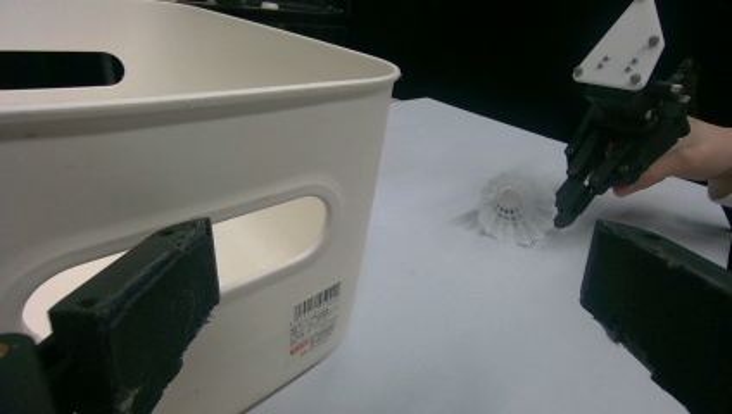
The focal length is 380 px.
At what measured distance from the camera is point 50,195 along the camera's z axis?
0.09 m

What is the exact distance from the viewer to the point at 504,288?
11.03 inches

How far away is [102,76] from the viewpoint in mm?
665

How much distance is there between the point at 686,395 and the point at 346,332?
6.78 inches

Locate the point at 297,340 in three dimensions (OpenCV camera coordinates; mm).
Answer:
(-33, 65, 182)

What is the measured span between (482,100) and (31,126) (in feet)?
2.60

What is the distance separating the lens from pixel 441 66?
819mm

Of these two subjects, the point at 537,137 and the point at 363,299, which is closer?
the point at 363,299

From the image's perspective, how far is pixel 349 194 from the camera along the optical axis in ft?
0.54

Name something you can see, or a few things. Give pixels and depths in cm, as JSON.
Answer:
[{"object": "shuttlecock", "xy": [515, 211], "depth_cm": 35.5}, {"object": "white bin", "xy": [214, 173], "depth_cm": 11.3}]

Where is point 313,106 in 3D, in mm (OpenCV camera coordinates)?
(-18, -34, 127)

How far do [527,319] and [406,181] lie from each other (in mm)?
202

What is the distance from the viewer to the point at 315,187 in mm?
146

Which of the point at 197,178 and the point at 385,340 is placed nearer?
the point at 197,178

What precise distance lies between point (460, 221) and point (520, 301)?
0.10 meters

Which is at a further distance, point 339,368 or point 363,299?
point 363,299

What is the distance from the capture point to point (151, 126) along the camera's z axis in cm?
9.5

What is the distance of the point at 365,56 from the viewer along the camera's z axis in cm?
17.6
